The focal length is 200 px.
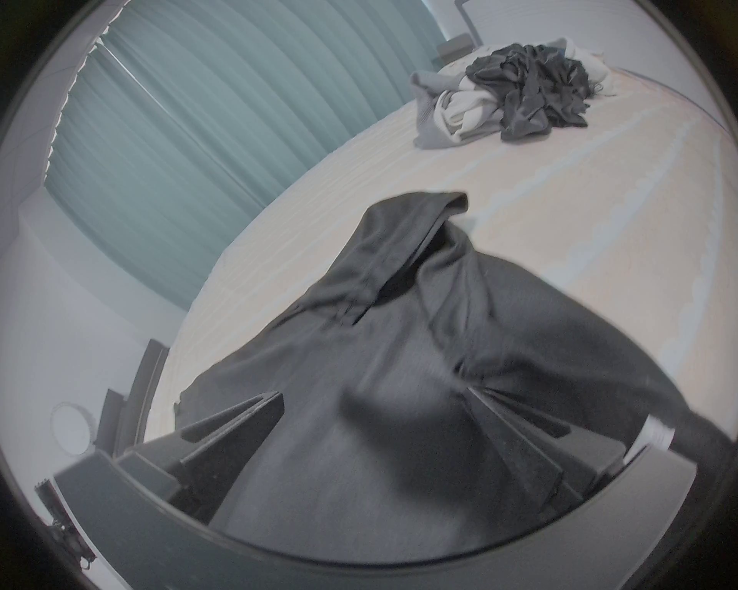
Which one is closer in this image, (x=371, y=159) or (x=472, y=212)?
(x=472, y=212)

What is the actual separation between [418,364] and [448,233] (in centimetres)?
8.5

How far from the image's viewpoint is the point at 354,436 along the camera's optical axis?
0.097m

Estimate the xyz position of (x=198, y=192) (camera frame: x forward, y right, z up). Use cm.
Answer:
(109.2, -126.6, 76.4)

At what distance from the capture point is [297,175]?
3.927 feet

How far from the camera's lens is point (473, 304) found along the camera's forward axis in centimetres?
9.8

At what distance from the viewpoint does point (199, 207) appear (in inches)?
46.19

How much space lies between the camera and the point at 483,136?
0.204 metres

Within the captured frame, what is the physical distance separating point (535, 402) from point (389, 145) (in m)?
0.519

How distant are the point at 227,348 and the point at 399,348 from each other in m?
0.293

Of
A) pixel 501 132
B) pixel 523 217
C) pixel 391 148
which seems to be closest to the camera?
pixel 523 217

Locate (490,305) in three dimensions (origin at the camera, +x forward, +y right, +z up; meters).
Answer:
(0.095, 0.064, -0.006)

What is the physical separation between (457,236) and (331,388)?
0.129 meters

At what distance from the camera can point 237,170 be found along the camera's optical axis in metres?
1.077

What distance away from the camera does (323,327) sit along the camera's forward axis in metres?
0.153

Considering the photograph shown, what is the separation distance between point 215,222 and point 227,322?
1.489 m

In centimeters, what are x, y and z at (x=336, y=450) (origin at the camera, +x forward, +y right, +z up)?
(9.7, -1.9, -9.0)

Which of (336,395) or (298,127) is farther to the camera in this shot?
(298,127)

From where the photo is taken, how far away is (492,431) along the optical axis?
0.064 metres

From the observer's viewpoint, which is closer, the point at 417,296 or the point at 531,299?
the point at 531,299

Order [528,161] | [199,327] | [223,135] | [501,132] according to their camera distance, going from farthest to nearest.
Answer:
[223,135] > [199,327] > [501,132] > [528,161]

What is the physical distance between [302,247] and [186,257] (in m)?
1.961

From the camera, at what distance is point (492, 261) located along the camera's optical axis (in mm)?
105
